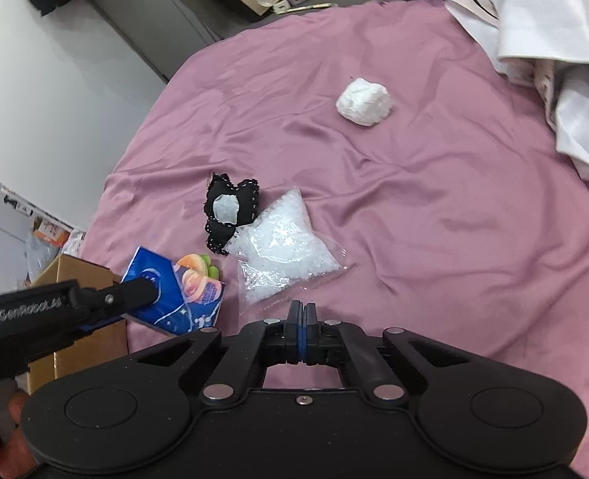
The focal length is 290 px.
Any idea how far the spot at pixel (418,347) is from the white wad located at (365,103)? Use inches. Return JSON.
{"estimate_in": 8.1}
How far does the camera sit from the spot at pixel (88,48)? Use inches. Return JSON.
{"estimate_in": 35.6}
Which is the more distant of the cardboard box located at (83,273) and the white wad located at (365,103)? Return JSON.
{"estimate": "cardboard box"}
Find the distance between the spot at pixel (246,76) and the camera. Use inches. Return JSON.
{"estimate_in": 14.3}
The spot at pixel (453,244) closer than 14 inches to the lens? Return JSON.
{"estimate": true}
